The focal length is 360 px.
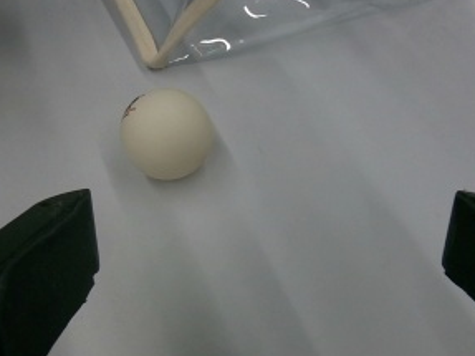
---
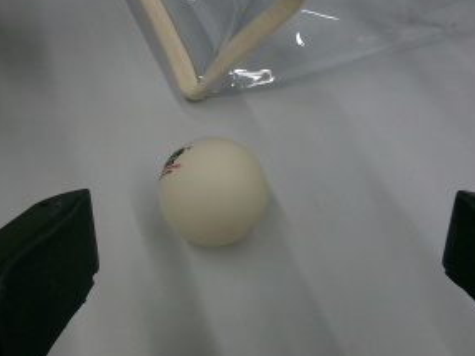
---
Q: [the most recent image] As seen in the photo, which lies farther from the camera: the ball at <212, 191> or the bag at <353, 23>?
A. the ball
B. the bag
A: B
